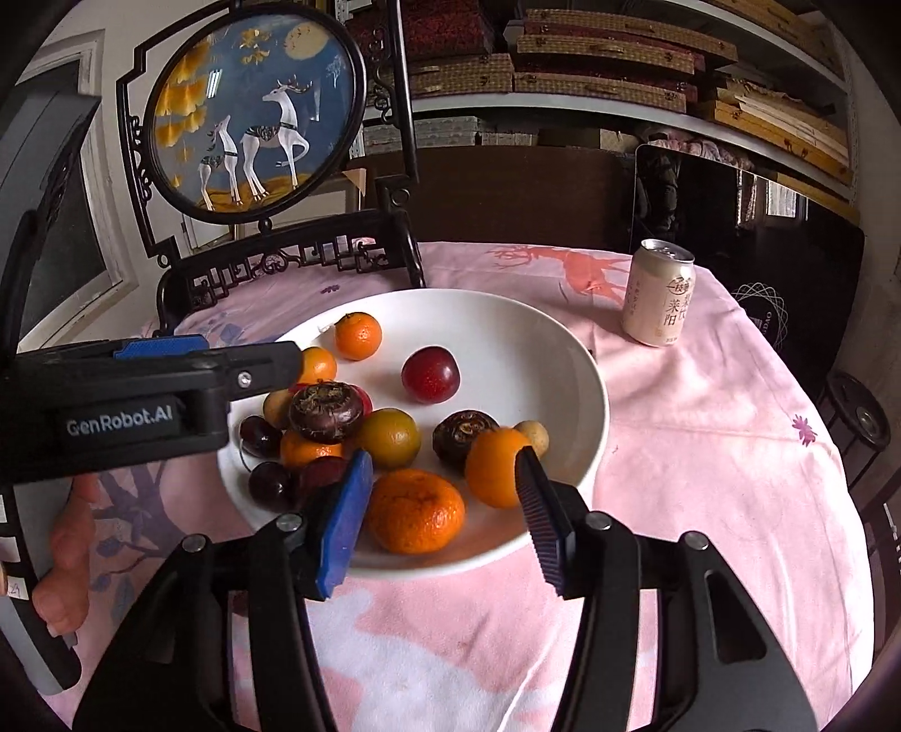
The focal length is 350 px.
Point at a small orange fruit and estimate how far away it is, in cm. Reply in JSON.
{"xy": [358, 331], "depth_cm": 26.5}
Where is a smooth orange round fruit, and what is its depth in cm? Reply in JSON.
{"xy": [414, 514], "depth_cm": 13.4}
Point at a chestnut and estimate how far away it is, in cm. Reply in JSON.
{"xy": [326, 410], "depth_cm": 16.9}
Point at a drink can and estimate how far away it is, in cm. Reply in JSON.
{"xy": [661, 275], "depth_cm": 24.4}
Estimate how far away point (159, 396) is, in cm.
6.3
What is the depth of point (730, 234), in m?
0.679
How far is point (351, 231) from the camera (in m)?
0.397
